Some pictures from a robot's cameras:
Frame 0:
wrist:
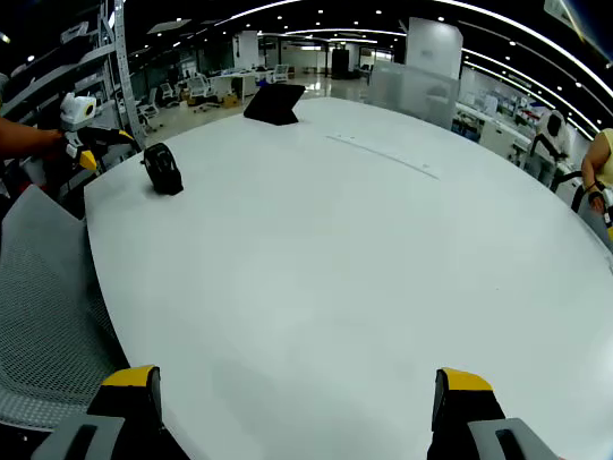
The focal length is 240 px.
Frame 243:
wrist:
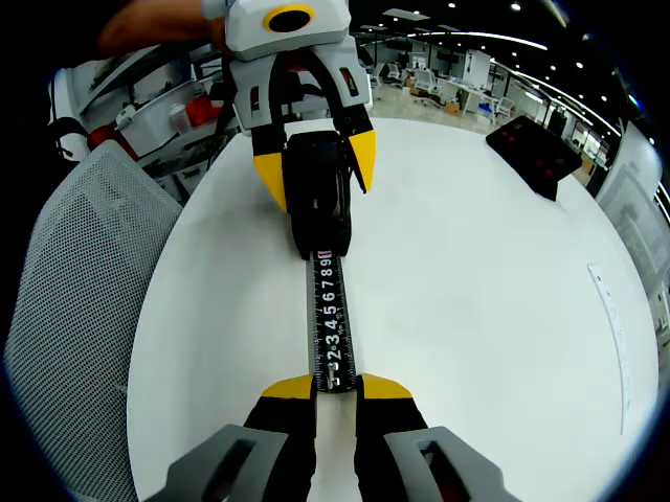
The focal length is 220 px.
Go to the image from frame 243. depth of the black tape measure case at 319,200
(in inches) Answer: Its depth is about 5.9 inches.
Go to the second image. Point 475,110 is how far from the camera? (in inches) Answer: The depth is 108.0 inches.
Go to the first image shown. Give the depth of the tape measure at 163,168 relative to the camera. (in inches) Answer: Around 14.2 inches.
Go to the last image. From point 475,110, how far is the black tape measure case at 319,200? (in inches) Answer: Around 182.6 inches, point to point.
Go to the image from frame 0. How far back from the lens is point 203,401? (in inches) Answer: 5.7 inches or so.
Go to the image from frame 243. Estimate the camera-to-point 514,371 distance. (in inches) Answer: It's roughly 4.5 inches from the lens.
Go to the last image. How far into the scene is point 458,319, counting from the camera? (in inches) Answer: Depth: 5.7 inches.
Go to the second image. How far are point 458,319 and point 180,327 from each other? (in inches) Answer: It comes to 8.6 inches.
